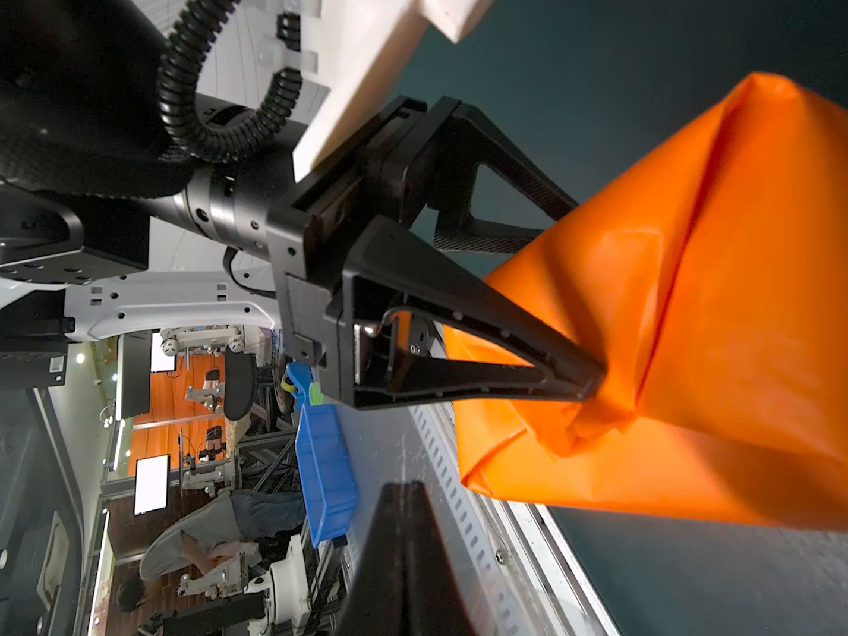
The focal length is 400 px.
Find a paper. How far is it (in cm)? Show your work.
Pixel: (769, 334)
Opposite edges: (700, 520), (729, 94)
Size in pixels = sqrt((729 - 700)**2 + (520 - 94)**2) = 427 px
Actual size ~ 9.9 cm
Depth = focal length * actual size / size in pixels = 400 * 9.9 / 427 = 9.3 cm
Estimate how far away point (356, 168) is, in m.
0.14
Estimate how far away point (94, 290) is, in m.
0.35
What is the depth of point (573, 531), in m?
0.28
